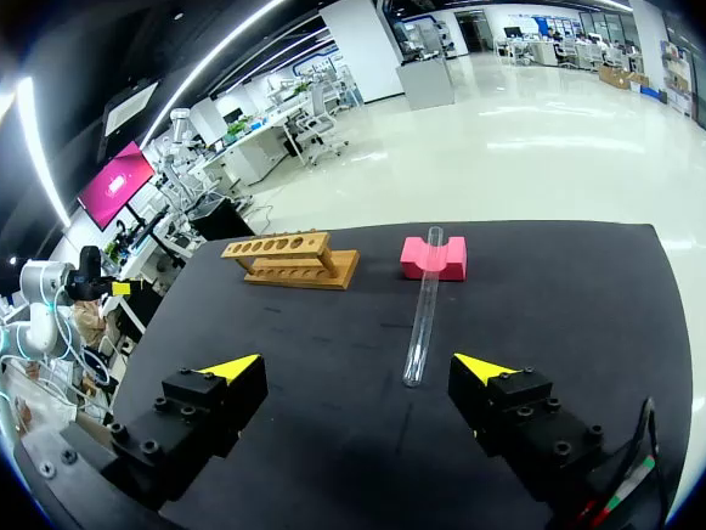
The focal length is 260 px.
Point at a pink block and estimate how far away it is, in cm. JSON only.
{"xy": [448, 261], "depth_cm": 29.4}
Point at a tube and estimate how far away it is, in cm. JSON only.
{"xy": [424, 310], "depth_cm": 30.0}
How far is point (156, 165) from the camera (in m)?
2.159
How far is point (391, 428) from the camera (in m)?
0.224
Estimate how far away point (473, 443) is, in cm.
18.5
